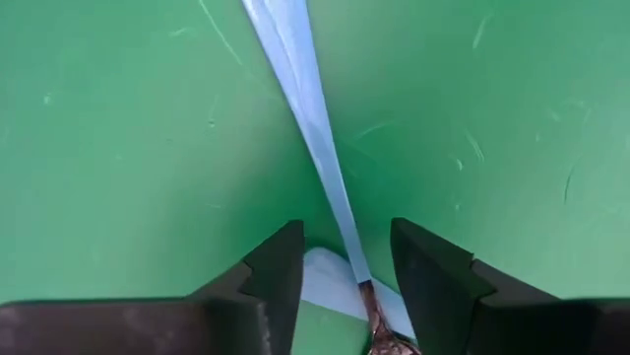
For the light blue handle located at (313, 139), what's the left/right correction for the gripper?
left by 1.1 cm

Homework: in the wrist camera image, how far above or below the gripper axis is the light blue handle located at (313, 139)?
up by 3.3 cm

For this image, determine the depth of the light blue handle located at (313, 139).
10.2 cm

